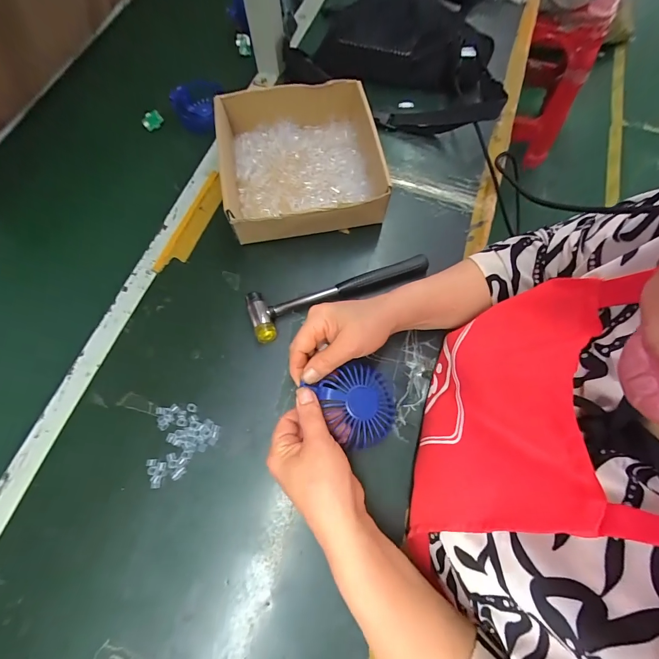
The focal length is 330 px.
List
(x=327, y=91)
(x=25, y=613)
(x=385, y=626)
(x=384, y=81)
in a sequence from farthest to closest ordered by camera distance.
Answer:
(x=384, y=81)
(x=327, y=91)
(x=25, y=613)
(x=385, y=626)

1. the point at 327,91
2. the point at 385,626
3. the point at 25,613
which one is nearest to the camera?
the point at 385,626

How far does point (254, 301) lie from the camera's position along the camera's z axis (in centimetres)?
39.6

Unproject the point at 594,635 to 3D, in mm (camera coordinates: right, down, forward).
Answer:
(126, 145, 157)

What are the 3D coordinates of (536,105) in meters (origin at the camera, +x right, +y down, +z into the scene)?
(0.833, -0.905, 1.331)

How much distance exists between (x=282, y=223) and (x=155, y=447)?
292mm

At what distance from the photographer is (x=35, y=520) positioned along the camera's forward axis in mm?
333

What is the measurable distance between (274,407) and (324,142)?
38.7 centimetres

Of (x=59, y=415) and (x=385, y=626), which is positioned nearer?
(x=385, y=626)

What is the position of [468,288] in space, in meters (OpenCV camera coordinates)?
(0.151, -0.044, 0.359)

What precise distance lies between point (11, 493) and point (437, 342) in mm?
494

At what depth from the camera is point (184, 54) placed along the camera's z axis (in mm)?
618

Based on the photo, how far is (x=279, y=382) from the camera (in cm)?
39.1

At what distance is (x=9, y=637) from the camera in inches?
11.92

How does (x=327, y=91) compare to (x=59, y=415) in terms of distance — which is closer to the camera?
(x=59, y=415)

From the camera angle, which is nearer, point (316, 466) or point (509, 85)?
point (316, 466)

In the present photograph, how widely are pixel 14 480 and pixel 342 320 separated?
1.263 ft

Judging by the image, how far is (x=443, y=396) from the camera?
0.335m

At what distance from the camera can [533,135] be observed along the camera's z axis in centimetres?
121.2

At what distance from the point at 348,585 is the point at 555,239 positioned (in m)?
0.377

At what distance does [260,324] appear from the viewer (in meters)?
0.386

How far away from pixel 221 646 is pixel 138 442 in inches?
8.25

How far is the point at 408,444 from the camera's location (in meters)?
0.370
